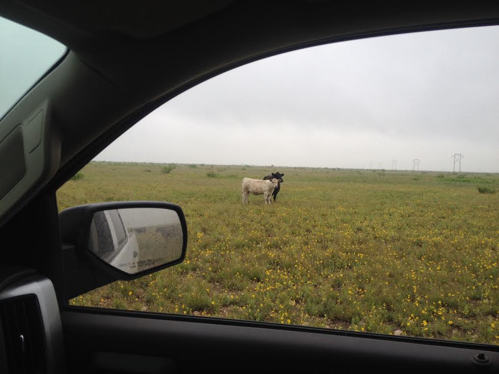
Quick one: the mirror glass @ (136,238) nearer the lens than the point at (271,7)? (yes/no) no
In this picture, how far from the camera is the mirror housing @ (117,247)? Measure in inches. 37.7 inches
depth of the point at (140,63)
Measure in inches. 29.8 inches
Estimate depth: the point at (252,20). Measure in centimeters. 73.5 centimeters
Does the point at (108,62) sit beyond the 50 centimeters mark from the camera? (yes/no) yes
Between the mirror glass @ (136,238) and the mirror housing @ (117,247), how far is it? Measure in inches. 1.9 inches
